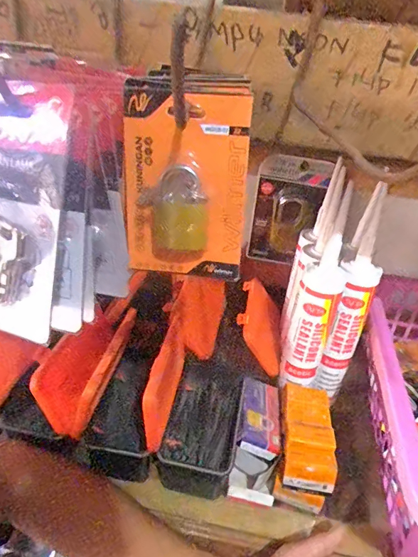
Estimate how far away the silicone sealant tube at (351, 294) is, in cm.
49.0
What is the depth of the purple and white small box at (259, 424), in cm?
47.3
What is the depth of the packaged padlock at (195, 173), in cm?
22.3
